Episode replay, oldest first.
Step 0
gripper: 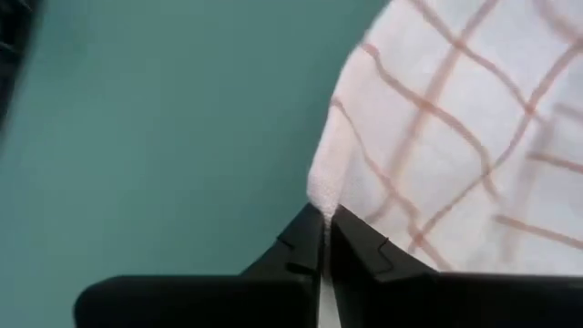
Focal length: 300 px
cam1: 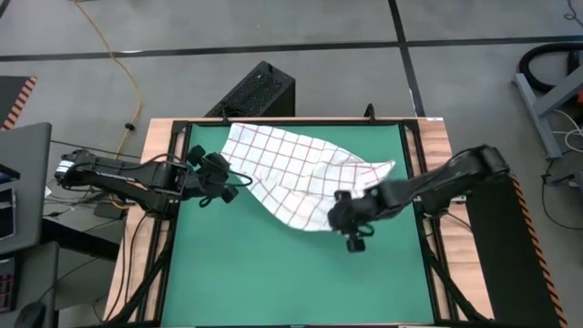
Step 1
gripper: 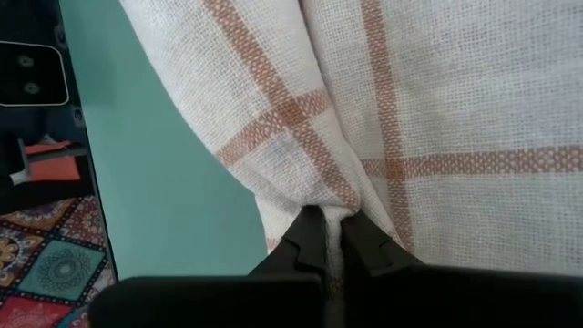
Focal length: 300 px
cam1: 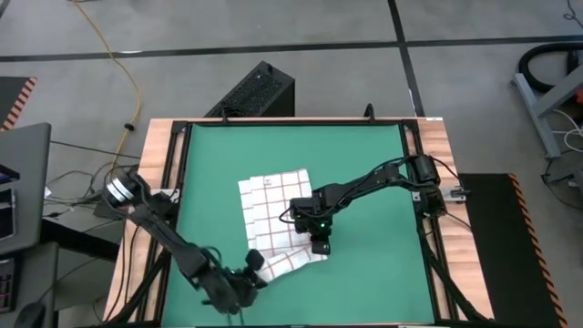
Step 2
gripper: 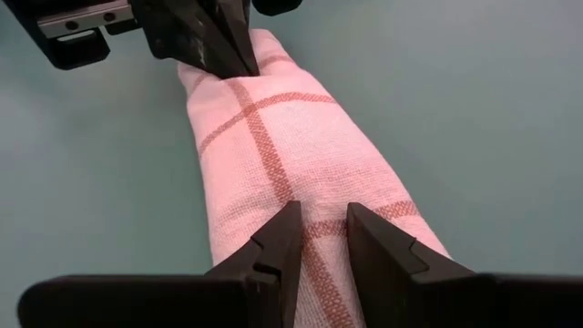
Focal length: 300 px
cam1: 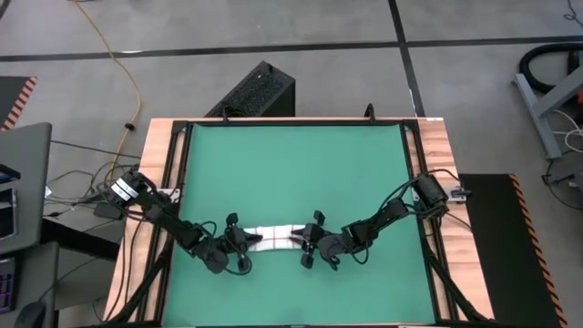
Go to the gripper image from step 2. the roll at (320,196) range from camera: 117mm
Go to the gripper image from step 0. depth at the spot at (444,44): 193mm
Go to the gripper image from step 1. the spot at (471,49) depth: 98mm
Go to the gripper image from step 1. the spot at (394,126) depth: 116mm
